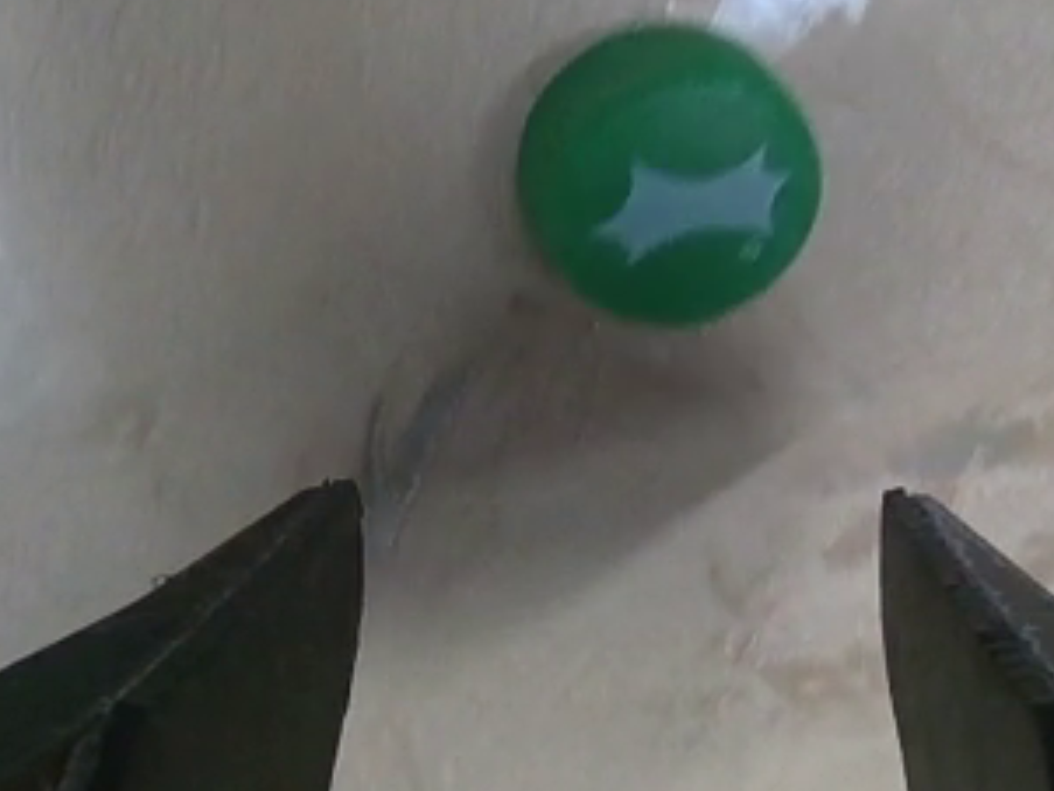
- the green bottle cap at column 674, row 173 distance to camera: 13.3 centimetres
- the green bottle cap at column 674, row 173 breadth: 3.0 centimetres
